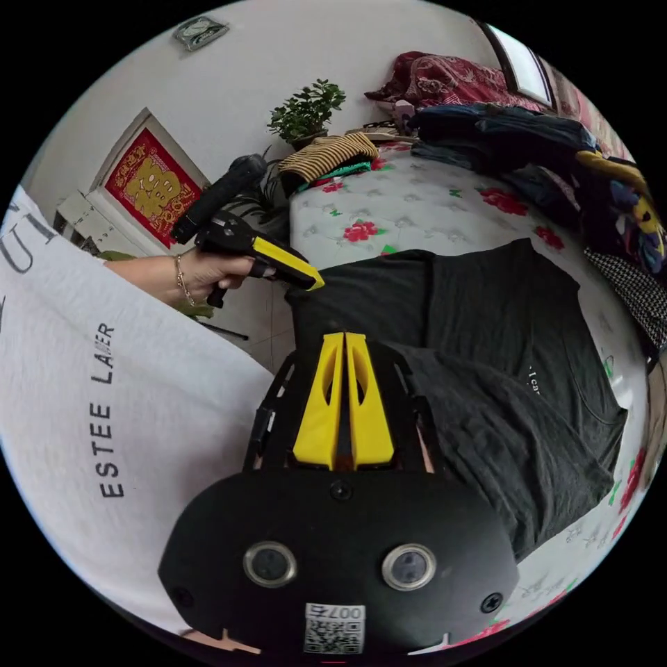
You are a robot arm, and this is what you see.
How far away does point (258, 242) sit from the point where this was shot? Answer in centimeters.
19.5
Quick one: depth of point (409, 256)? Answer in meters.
0.327
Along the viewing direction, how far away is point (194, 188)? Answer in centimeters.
110.9
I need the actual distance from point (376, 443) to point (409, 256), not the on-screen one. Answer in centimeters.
34.9
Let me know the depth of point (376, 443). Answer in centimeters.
6.2
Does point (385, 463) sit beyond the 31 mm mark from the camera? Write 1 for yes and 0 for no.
1
